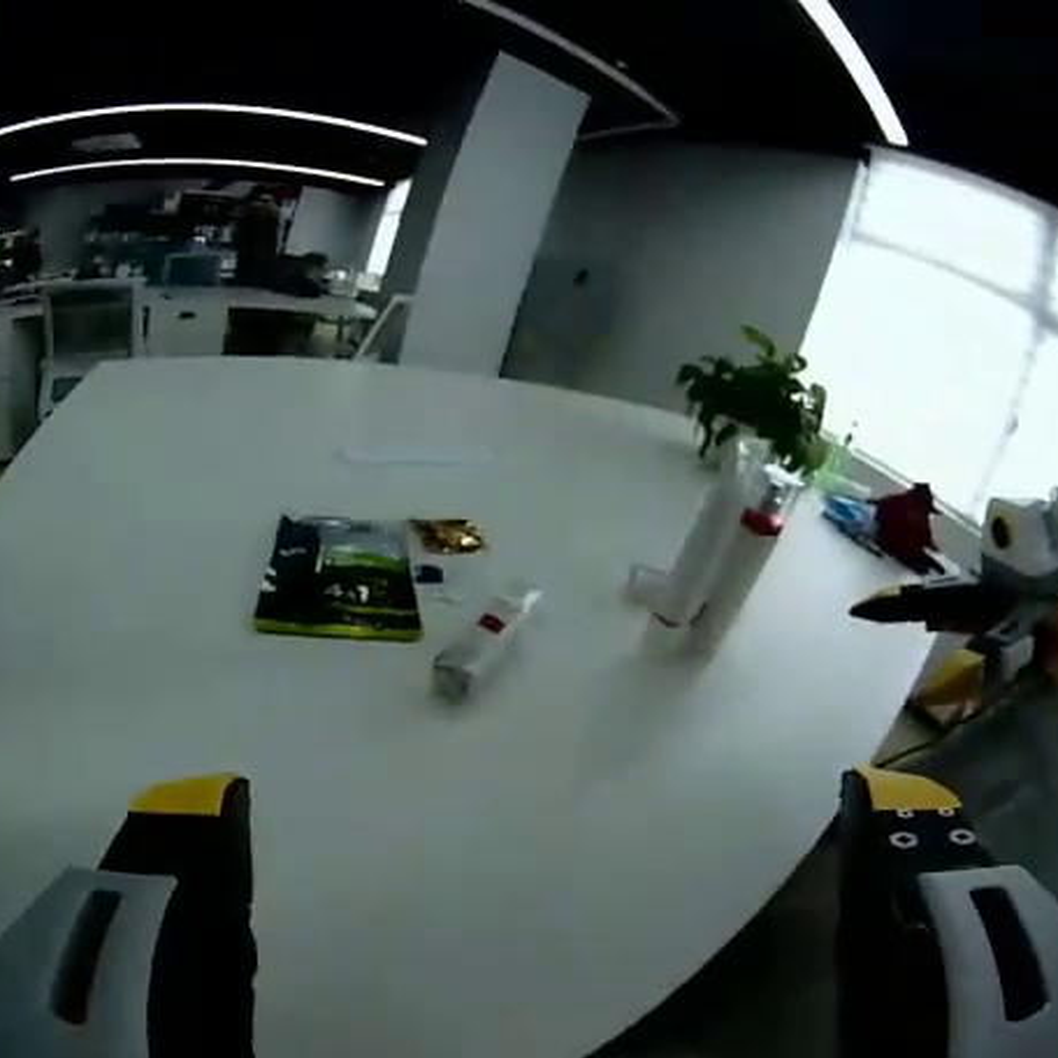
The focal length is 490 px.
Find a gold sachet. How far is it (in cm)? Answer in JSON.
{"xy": [446, 537], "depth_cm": 45.1}
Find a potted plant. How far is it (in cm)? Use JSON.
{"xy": [759, 397], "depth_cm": 97.4}
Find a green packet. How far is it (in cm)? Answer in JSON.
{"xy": [342, 576], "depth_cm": 34.9}
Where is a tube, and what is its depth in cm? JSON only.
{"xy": [685, 564], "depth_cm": 35.5}
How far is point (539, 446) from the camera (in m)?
0.805
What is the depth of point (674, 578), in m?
0.363
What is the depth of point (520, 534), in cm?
50.6
